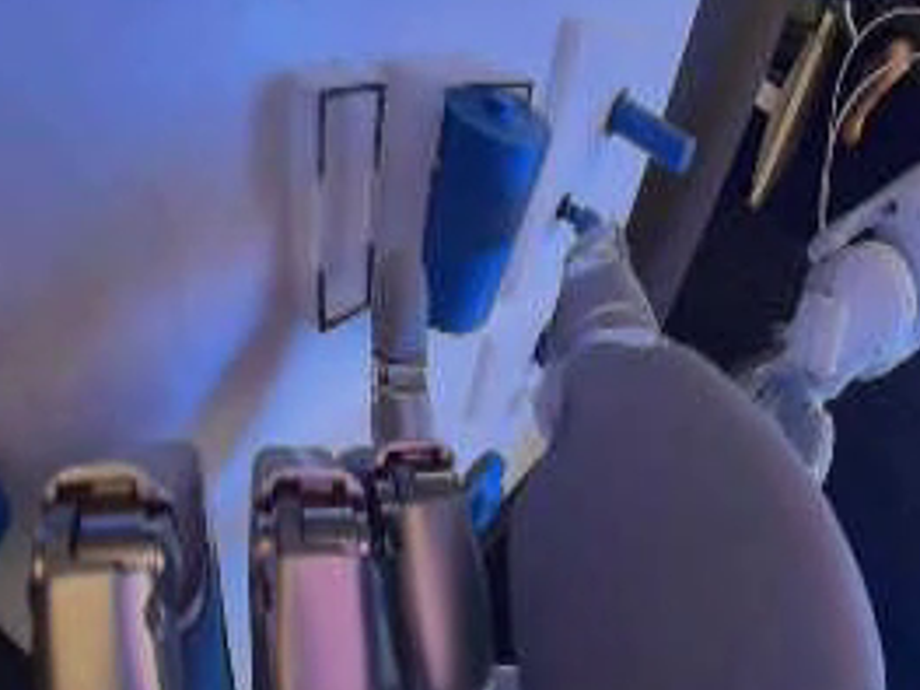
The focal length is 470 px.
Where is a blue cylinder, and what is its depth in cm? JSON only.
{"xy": [491, 148], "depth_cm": 11.5}
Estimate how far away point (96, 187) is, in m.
0.071
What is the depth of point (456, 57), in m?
0.132
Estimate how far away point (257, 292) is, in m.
0.119
